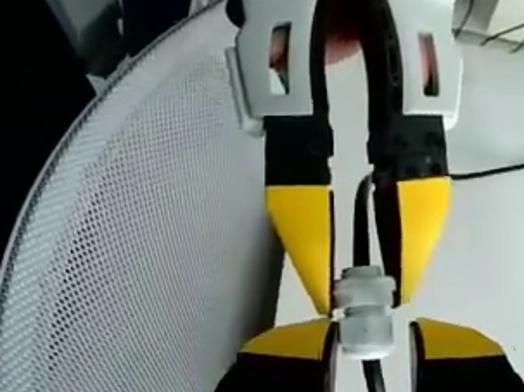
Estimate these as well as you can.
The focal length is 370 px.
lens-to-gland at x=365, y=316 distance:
11.0cm
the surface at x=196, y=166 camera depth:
28.0cm
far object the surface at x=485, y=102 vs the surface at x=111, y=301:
the surface at x=485, y=102
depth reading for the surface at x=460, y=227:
30.5cm
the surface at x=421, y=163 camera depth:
11.1cm
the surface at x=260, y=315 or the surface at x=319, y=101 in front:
the surface at x=319, y=101
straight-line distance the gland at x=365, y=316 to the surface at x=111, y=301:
16.0cm
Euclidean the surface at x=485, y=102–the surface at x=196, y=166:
35.6cm
